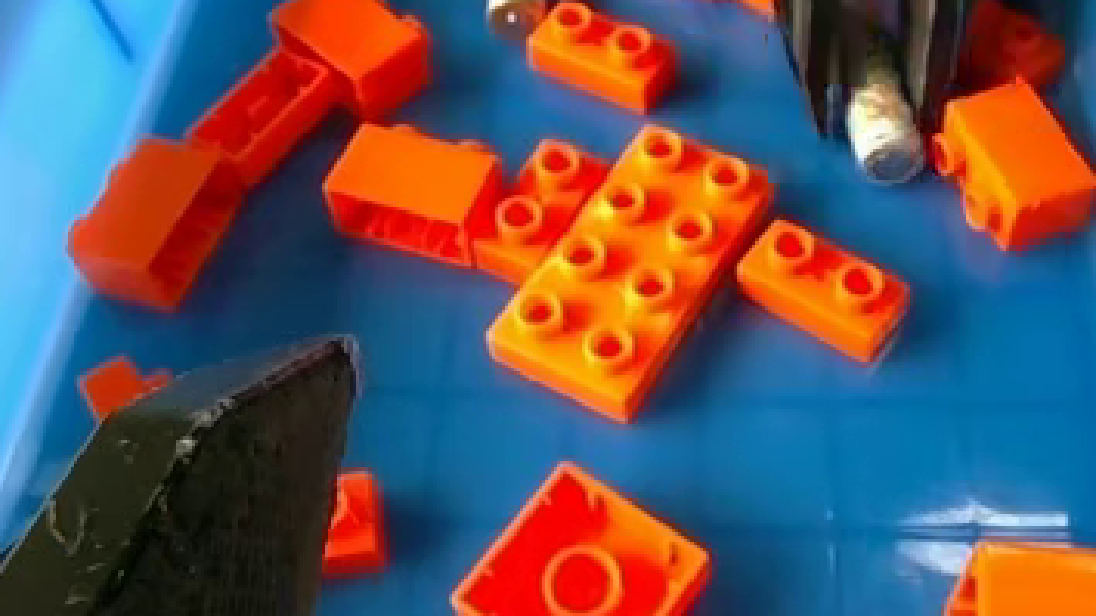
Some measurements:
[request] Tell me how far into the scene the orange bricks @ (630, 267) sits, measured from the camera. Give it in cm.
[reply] 22.6 centimetres
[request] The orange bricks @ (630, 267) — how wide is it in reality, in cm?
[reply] 2.9 centimetres
